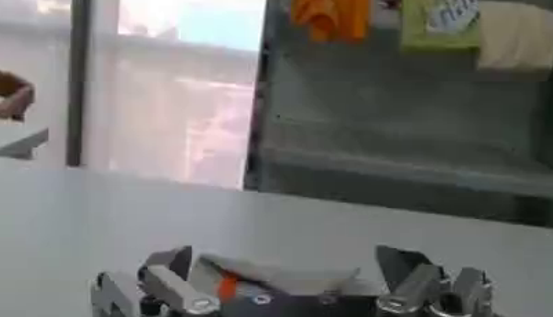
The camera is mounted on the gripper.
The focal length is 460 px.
1. Range to the point at (208,130)?
1.71 m
2. Which is farther away in this picture, the point at (8,197) or the point at (521,102)?
the point at (521,102)
3. Let me know the depth of the point at (182,131).
1.72 m
4. quick check: the point at (229,244) or the point at (385,146) closer to cam?
the point at (229,244)
